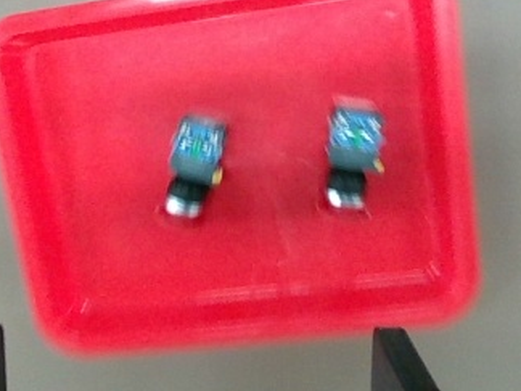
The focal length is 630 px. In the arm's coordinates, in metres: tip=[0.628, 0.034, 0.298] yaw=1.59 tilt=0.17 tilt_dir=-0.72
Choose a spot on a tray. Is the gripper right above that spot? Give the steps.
Tray: pixel (274, 261)
Spot straight below the gripper: (261, 105)
Gap right in the image ≈ 0.009 m
Gap up in the image ≈ -0.121 m
Image right, in the arm's axes = (cos(yaw), sin(yaw)) = (cos(1.59), sin(1.59)) = (-0.019, 1.000)
Image up, in the arm's axes = (-sin(yaw), cos(yaw)) = (-1.000, -0.019)
Move = gap right × image right + gap up × image up = 0.009 × (-0.019, 1.000) + (-0.121) × (-1.000, -0.019) = (0.121, 0.011) m
New position = tip + move = (0.628, 0.034) + (0.121, 0.011) = (0.749, 0.045) m
Length of the move = √(0.121² + 0.011²) = 0.121 m
Lined up (within 0.02 m)? 0.121 ≥ 0.02, so no
